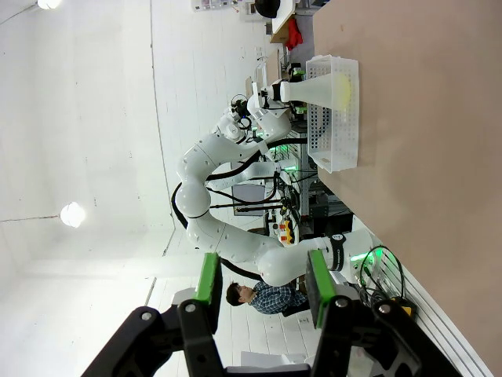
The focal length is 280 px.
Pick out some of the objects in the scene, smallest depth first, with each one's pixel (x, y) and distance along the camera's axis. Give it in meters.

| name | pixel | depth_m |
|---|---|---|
| white plastic basket | [349, 114] | 0.641 |
| red cloth | [295, 36] | 3.684 |

